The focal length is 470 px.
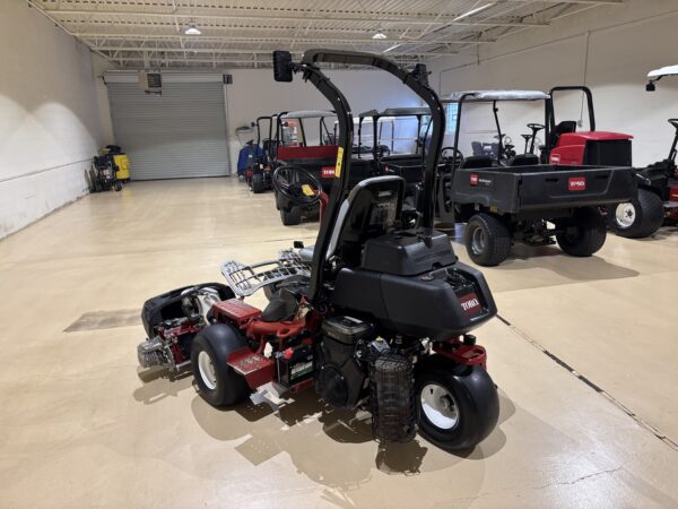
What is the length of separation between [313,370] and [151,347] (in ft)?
3.43

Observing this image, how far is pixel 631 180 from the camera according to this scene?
479cm

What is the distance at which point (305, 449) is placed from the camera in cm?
219

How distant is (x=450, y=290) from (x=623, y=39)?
9633 mm

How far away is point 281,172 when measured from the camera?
2.91 m

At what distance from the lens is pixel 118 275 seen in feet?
16.5

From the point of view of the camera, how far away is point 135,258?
5.68m

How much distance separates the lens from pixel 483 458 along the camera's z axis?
6.89 ft

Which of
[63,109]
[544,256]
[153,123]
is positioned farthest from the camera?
[153,123]

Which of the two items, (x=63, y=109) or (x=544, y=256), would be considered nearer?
(x=544, y=256)

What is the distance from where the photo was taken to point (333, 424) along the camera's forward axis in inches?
93.3

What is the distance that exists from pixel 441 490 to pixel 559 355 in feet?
5.14

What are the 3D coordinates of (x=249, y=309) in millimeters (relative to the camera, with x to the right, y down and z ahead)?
(-509, 310, 2635)

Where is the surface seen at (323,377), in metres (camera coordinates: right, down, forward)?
(-0.07, 0.58, 2.20)

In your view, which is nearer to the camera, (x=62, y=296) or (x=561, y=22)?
(x=62, y=296)

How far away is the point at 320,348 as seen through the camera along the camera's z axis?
2.25 meters

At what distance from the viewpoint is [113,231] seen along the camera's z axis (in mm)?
7422

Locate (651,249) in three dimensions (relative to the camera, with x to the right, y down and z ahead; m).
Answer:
(3.75, -0.06, 5.58)

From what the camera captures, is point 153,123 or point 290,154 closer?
point 290,154

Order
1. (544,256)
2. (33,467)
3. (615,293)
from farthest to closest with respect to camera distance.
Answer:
(544,256) > (615,293) > (33,467)

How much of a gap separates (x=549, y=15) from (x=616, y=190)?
317 inches

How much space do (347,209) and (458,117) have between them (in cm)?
417

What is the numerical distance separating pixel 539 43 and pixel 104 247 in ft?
34.8
